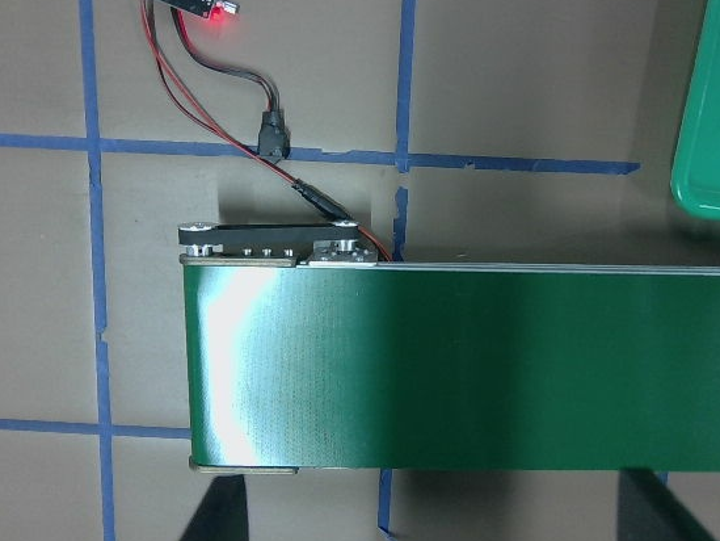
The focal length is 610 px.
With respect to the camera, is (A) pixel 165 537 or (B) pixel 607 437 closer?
(B) pixel 607 437

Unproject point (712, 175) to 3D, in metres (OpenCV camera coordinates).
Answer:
(0.275, -0.074, 0.465)

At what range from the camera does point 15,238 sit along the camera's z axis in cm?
49.3

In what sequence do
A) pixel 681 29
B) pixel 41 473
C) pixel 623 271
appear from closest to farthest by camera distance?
pixel 623 271 → pixel 681 29 → pixel 41 473

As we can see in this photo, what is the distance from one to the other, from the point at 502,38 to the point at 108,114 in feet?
1.001

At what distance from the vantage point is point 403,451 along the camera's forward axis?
1.441 ft

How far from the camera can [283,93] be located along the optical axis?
46.4 centimetres

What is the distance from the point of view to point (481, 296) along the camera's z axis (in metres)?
0.417

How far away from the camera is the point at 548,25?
448 millimetres

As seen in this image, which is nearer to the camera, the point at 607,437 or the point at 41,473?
the point at 607,437

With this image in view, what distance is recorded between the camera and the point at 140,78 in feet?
1.525

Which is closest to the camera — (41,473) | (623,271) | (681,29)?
(623,271)

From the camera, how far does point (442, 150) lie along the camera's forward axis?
0.469m

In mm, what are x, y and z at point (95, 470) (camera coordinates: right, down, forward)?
(-228, 173, 533)

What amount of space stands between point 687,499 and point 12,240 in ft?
1.988

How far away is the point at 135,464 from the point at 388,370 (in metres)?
0.254

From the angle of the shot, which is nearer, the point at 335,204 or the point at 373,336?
the point at 373,336

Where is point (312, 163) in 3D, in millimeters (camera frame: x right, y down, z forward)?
(-37, -83, 474)

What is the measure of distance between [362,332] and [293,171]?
0.465 feet

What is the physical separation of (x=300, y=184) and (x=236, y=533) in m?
0.358

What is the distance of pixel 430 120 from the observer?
46.4cm

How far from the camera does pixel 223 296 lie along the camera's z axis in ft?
1.386

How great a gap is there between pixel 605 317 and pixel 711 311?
0.074 m
